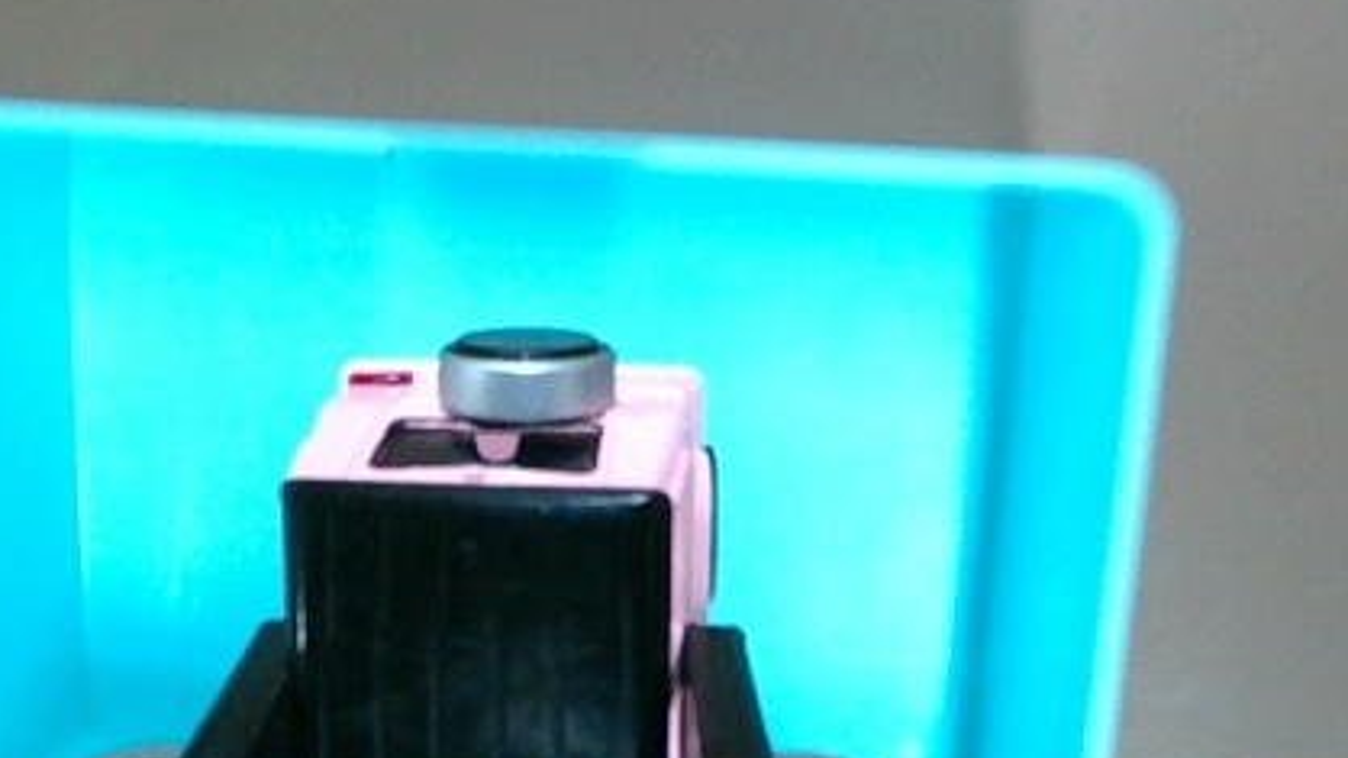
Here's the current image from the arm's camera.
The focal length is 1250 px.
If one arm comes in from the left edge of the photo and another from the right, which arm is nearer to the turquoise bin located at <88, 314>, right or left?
left
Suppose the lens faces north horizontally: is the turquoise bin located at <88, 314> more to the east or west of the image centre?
west
